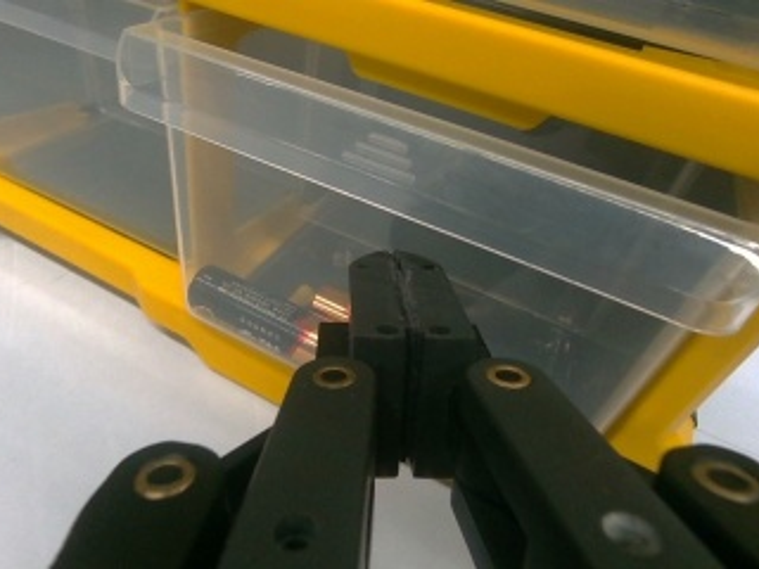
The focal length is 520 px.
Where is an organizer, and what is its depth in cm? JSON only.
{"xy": [610, 247], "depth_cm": 7.9}
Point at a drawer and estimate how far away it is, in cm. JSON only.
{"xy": [20, 53], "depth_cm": 14.9}
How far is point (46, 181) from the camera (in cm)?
17.9
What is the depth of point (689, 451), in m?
0.060
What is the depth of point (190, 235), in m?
0.137
